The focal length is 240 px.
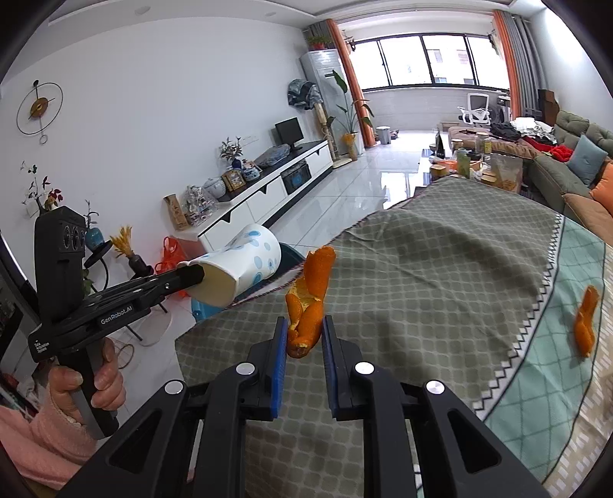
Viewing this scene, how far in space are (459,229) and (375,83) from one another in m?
5.041

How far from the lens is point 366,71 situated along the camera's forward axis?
11.180 ft

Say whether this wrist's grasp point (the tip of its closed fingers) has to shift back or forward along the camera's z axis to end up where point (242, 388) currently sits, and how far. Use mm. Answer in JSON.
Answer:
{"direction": "back", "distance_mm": 60}

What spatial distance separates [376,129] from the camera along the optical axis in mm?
3269

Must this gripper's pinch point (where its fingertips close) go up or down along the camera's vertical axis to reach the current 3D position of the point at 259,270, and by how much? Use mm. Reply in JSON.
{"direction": "up", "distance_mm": 32}

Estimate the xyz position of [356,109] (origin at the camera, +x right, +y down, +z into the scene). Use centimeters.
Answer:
(80.4, -226.0, 284.8)

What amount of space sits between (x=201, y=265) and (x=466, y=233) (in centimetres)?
25.2

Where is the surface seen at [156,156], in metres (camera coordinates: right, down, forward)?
(-1.072, -0.794, 1.366)

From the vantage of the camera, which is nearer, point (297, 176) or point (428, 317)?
point (428, 317)

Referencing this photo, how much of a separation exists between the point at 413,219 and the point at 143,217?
1.705m

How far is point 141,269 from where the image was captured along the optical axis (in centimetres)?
127.5

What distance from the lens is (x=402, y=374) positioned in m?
0.139

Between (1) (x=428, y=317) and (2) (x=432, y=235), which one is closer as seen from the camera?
(1) (x=428, y=317)

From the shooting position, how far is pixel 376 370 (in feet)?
0.251

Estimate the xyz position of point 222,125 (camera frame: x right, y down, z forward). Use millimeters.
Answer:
(-727, -1259, 1785)

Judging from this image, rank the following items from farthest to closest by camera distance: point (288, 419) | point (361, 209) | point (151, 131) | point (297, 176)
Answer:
point (297, 176) → point (361, 209) → point (151, 131) → point (288, 419)

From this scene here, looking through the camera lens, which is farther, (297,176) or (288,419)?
(297,176)

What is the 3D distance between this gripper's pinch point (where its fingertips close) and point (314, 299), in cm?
2.0

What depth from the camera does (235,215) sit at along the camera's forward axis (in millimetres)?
1686

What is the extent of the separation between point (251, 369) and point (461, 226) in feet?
0.831

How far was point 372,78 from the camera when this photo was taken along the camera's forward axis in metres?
3.465

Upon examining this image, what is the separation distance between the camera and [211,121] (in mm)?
1682

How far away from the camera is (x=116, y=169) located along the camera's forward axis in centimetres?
112.7

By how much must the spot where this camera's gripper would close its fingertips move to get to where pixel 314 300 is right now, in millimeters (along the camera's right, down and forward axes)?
(6, -15, 9)

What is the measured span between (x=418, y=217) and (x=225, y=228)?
1569mm

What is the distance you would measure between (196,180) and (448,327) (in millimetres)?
1959

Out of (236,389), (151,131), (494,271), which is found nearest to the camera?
(236,389)
